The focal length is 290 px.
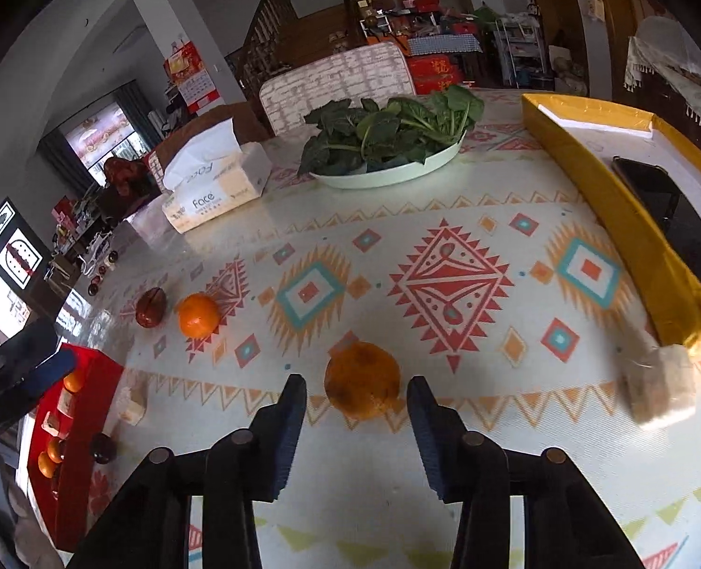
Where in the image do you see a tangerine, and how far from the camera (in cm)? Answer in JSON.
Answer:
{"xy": [198, 315], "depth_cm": 18.6}

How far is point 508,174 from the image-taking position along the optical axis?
21.1 cm

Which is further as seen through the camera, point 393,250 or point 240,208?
point 240,208

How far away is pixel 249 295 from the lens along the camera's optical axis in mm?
215

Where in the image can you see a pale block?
(659,387)

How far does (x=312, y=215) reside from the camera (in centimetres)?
25.9

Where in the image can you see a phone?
(674,219)

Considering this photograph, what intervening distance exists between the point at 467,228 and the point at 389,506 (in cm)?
17.3

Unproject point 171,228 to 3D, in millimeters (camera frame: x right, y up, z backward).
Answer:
(-300, 101, -413)

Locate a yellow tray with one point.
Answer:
(608,190)

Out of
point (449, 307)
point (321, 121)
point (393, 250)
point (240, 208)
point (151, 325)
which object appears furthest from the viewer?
point (240, 208)

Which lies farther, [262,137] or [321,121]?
[262,137]

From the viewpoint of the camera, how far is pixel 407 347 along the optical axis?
0.14 m

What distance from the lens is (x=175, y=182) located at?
0.33m

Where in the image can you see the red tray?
(85, 406)

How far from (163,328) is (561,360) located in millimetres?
311

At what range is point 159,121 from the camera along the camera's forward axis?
15.597 feet

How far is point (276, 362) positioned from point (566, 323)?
0.546ft

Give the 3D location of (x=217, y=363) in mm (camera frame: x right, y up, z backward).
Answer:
(-94, -54, -181)

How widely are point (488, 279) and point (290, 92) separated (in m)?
0.78

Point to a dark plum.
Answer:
[103, 447]

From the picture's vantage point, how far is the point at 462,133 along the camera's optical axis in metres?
0.23

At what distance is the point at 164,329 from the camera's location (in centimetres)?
23.2
